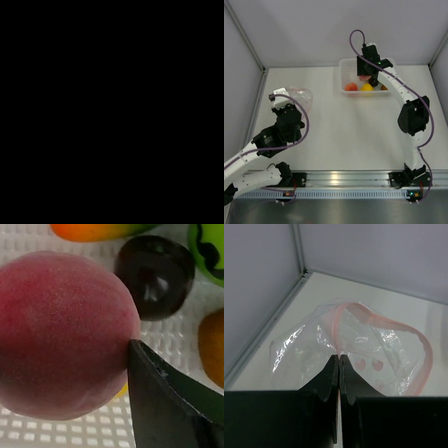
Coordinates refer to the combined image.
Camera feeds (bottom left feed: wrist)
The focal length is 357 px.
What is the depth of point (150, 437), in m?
0.111
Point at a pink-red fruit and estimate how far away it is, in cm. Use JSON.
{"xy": [55, 334], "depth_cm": 12.9}
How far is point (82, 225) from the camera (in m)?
0.263
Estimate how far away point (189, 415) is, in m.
0.078
